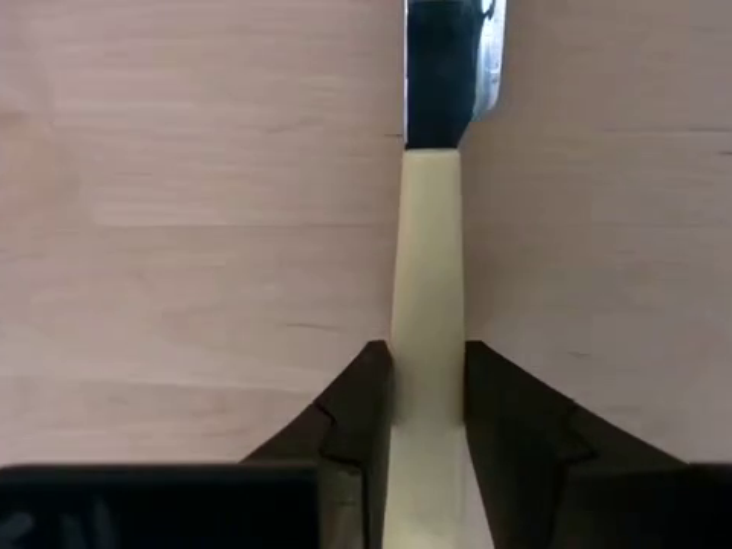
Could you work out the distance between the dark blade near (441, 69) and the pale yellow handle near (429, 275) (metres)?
Straight line: 0.036 m.

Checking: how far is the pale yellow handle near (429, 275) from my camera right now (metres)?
Estimated at 0.093 m.

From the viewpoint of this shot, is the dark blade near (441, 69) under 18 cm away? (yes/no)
Yes

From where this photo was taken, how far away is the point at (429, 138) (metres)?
About 0.087 m.

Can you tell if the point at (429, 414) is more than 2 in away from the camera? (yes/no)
Yes

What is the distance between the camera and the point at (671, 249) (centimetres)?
Roughly 10.4 cm.

